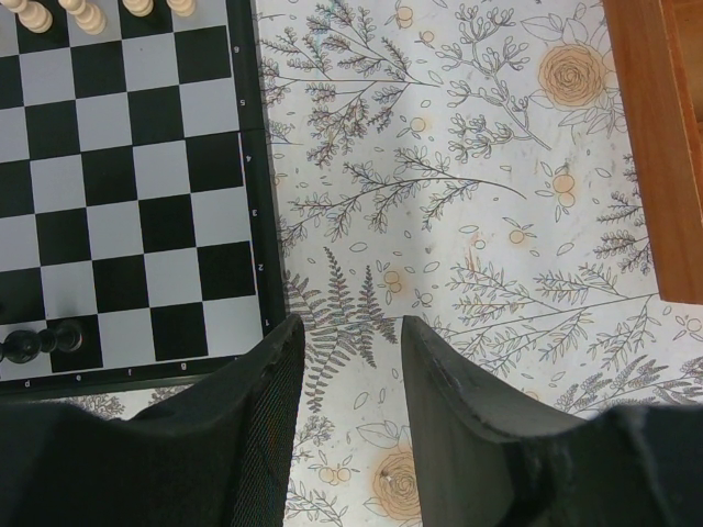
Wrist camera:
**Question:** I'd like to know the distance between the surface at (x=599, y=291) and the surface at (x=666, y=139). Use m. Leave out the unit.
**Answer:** 0.090

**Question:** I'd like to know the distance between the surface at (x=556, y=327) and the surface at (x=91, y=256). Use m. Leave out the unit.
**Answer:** 0.278

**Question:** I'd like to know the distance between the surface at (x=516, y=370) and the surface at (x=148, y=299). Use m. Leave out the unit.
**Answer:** 0.221

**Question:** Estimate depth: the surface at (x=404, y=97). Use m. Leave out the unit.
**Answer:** 0.290

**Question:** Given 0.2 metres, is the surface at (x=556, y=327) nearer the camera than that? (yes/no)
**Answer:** No

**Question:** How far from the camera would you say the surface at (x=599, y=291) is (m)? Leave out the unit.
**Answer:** 0.280

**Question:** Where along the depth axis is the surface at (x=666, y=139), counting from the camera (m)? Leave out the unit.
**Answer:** 0.248

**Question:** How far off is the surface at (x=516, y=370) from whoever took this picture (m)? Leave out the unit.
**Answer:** 0.281

